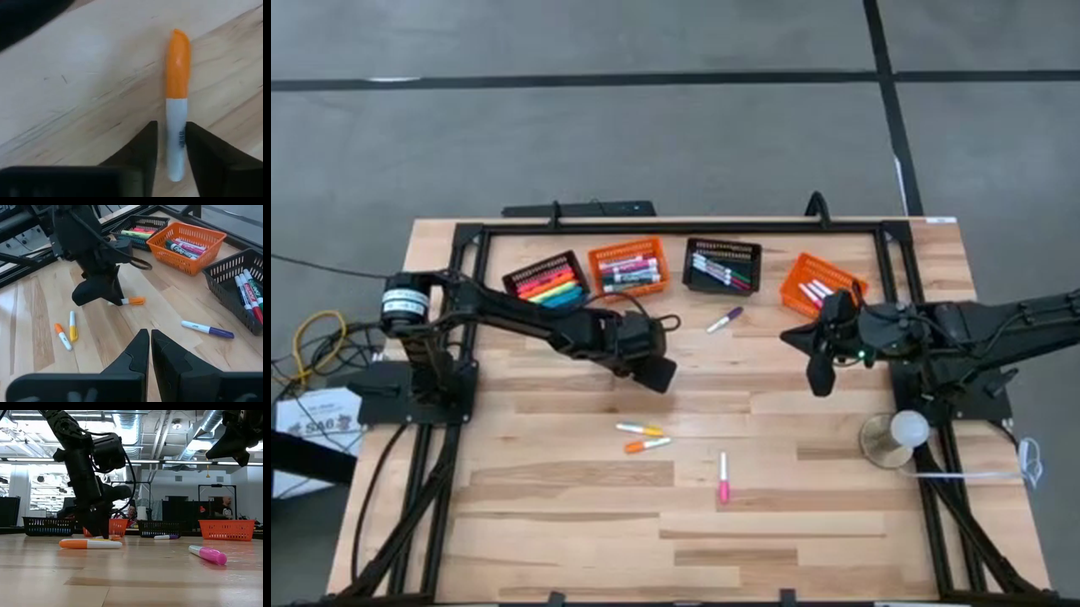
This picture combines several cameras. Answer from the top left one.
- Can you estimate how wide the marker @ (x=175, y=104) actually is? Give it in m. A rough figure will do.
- About 0.01 meters
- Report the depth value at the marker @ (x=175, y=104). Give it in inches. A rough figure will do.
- About 3 inches
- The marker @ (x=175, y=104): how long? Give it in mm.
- About 73 millimeters
